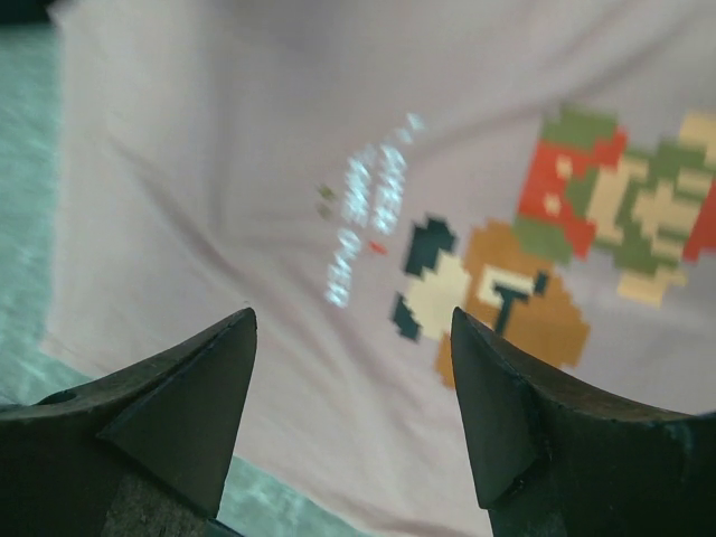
A string stretched from the point at (454, 486) to the point at (311, 323) would measure 5.7 in.
The point at (585, 114) has a depth from the camera of 8.9 in.
The point at (162, 439) and the point at (24, 119) differ in depth, and the closer of them is the point at (162, 439).
Relative to the camera, the point at (311, 323) sits at a depth of 12.3 in.
